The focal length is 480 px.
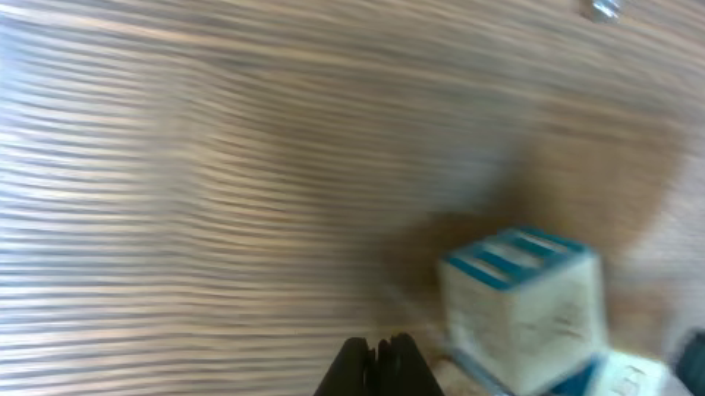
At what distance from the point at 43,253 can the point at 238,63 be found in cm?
5.6

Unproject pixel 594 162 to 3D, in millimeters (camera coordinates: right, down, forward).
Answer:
(79, -12, 151)

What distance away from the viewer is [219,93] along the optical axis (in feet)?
0.350

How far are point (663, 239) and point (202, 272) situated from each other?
0.531 ft

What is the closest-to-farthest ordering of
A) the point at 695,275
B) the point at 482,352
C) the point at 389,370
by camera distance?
the point at 389,370 < the point at 482,352 < the point at 695,275

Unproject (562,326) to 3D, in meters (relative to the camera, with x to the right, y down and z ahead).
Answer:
(0.051, 0.031, 0.113)

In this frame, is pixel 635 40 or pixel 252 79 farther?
pixel 635 40

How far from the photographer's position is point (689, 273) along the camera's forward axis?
0.180 metres

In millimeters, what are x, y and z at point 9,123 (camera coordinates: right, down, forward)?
(-65, -14, 94)

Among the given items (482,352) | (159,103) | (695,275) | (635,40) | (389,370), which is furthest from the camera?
(695,275)

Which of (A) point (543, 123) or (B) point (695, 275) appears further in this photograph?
(B) point (695, 275)

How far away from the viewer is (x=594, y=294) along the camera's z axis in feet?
0.382

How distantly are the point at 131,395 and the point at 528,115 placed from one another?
0.127 metres

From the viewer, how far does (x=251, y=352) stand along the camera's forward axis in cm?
11.9

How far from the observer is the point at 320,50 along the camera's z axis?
0.371ft

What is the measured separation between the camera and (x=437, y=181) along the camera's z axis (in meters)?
0.130

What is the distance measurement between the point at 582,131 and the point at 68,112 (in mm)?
139

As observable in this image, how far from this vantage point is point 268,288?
0.118 meters

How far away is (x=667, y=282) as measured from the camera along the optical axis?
6.90 inches

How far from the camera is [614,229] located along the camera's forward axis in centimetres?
16.0

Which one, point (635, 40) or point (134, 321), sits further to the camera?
point (635, 40)

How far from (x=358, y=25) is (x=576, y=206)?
3.62 inches

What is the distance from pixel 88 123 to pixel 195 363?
0.059 metres
